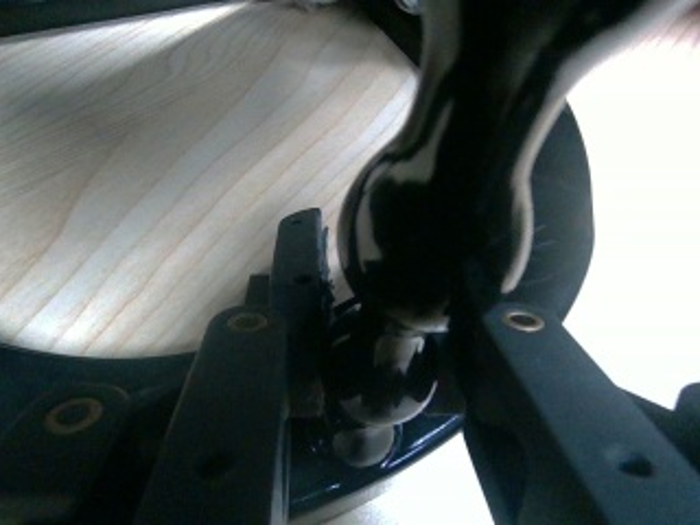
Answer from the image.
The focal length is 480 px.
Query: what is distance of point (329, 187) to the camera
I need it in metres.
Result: roughly 0.154 m
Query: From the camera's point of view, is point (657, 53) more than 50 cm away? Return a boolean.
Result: false
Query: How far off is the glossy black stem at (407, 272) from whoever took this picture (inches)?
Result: roughly 3.0 in
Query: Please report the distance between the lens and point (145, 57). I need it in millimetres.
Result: roughly 184 mm
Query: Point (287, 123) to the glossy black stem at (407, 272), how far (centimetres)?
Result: roughly 11.2 cm
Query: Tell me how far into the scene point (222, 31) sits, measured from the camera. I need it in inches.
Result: roughly 7.8 in
